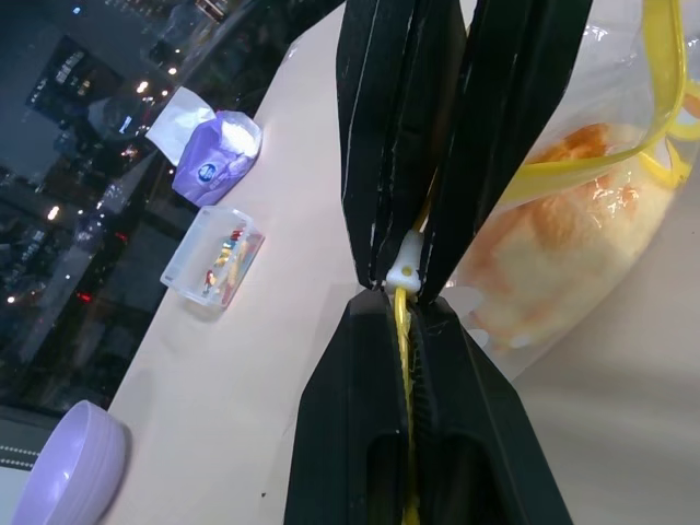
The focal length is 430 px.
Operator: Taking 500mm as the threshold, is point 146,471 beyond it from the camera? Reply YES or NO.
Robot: NO
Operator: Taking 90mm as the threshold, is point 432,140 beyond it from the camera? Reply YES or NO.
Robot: NO
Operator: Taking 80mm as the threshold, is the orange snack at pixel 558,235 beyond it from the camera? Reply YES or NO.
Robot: YES
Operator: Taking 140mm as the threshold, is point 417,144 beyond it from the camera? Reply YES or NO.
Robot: NO
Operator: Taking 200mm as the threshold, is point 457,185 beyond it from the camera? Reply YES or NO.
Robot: NO
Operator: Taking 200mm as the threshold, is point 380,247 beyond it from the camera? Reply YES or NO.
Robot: NO
